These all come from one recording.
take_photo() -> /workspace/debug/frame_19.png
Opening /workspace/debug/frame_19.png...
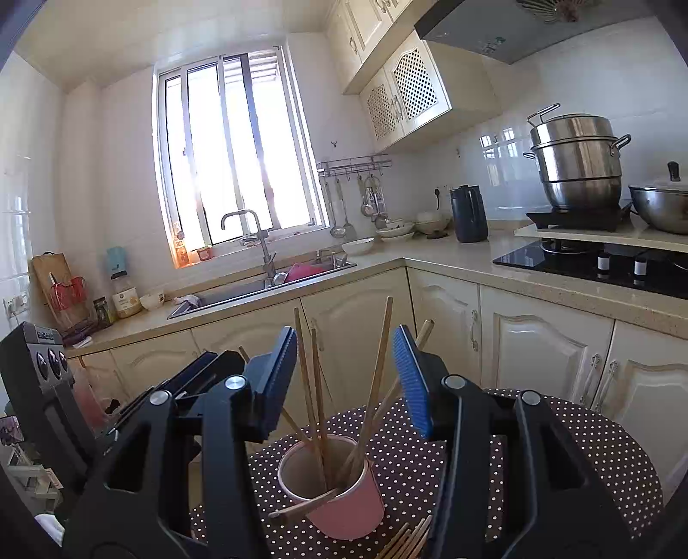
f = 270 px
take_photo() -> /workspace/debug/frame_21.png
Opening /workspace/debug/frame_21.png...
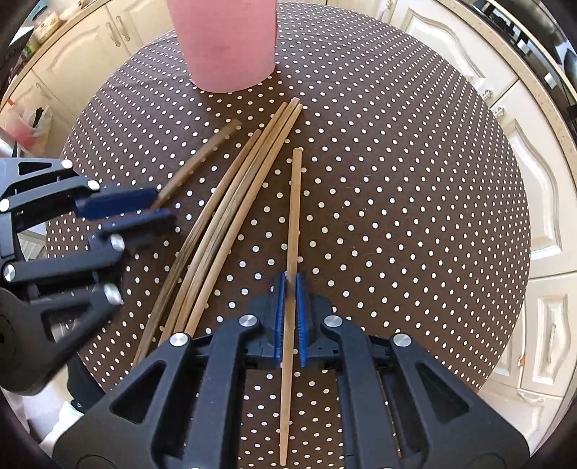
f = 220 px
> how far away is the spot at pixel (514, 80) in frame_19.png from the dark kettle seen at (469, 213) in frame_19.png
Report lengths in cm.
65.9 centimetres
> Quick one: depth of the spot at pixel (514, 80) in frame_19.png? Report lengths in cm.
74.6 centimetres
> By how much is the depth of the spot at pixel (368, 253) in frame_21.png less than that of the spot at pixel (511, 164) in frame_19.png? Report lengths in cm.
85.2 centimetres
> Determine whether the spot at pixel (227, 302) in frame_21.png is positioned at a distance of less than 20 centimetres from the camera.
Yes
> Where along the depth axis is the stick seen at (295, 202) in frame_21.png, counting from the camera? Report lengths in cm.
12.5 centimetres
